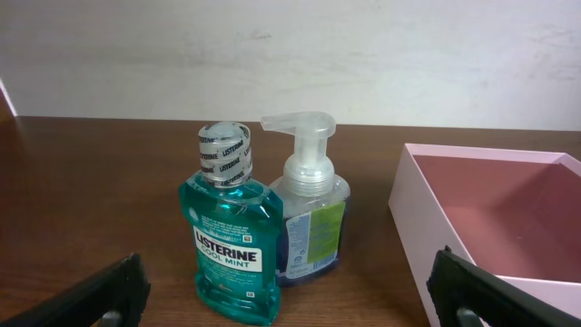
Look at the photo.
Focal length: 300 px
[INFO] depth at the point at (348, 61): 0.565 meters.
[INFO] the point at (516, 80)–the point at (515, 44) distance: 0.073 meters.
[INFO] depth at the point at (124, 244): 0.325 meters.
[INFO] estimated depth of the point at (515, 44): 0.551 meters.
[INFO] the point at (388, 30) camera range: 0.538 meters.
